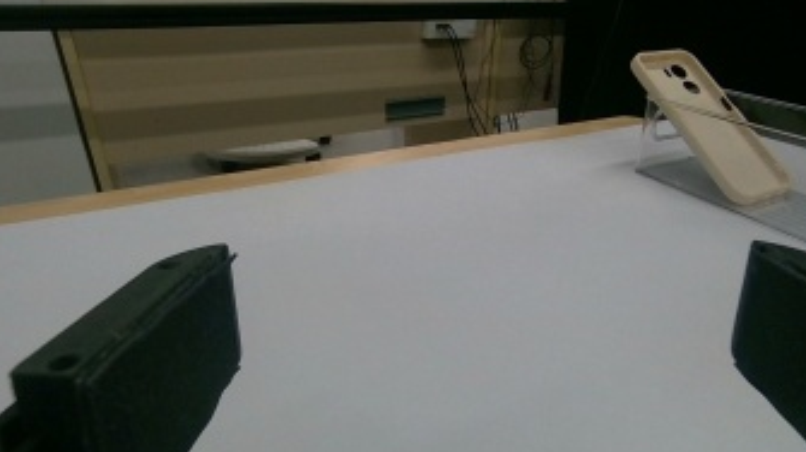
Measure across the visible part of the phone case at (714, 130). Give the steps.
True size ≈ 16.9 cm
Opposite edges: (650, 50), (767, 197)
Apparent size = sqrt((767 - 650)^2 + (197 - 50)^2) = 188 px
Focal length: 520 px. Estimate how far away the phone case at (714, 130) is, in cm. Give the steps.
Depth = focal length * true size / apparent size = 520 * 16.9 / 188 = 46.7 cm
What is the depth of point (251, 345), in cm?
25.9
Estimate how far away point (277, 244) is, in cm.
35.4
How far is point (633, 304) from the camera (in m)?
0.30
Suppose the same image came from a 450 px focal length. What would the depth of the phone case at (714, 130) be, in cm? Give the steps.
Depth = focal length * true size / apparent size = 450 * 16.9 / 188 = 40.5 cm
